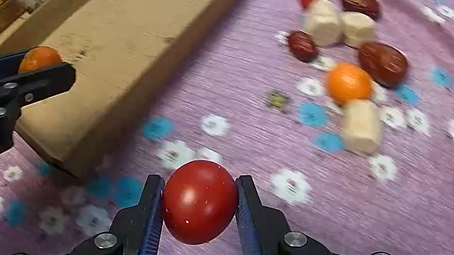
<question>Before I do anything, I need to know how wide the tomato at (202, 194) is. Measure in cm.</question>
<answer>2.9 centimetres</answer>
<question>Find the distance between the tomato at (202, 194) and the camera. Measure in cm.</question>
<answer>10.5 centimetres</answer>
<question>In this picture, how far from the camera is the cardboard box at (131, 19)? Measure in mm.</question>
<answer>323 millimetres</answer>
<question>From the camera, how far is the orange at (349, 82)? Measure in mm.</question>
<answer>185 millimetres</answer>
